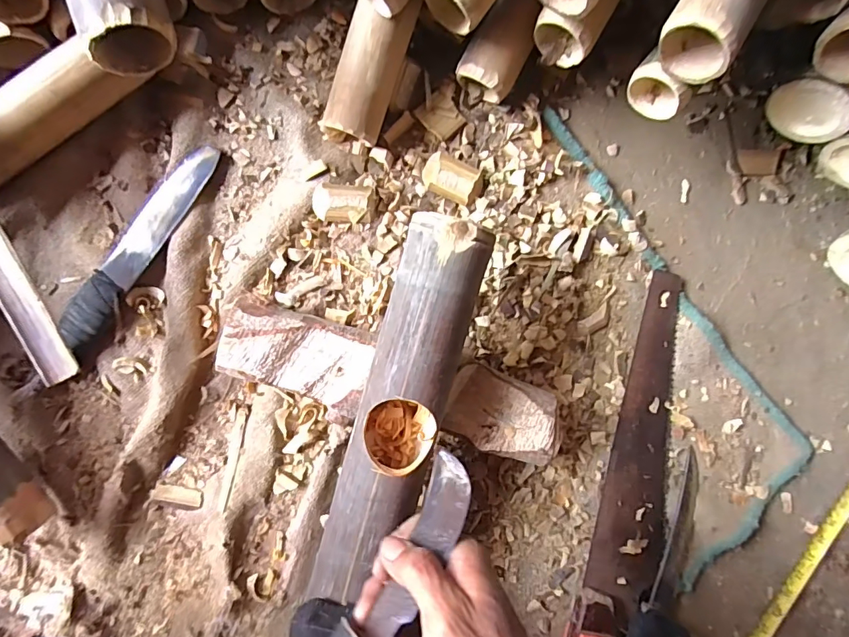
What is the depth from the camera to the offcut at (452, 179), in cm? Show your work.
Edges: (424, 165), (480, 192)
True size parallel to the image plane ≈ 6.4 cm
Size in pixels = √((480 - 424)² + (192 - 165)²) = 62 px
Focal length ≈ 460 px
Distance = focal length · true size / size in pixels = 460 · 6.4 / 62 = 47.5 cm
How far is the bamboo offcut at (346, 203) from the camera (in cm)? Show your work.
Edges: (312, 197), (373, 203)
True size parallel to the image plane ≈ 6.1 cm
Size in pixels = √((373 - 312)² + (203 - 197)²) = 61 px
Distance = focal length · true size / size in pixels = 460 · 6.1 / 61 = 46.0 cm
